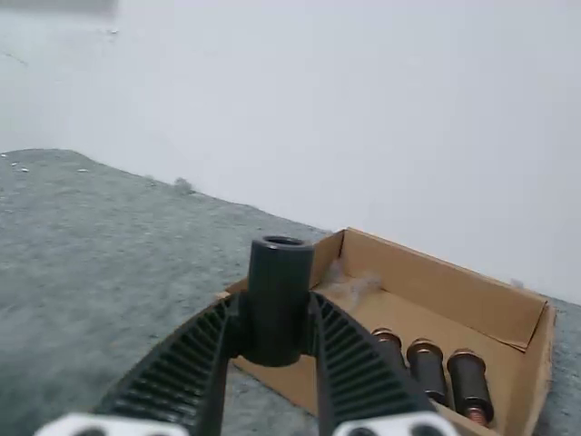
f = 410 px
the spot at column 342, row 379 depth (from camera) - 9.0 centimeters
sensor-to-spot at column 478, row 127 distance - 45.1 centimeters
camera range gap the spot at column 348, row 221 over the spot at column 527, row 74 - 12.7 centimeters
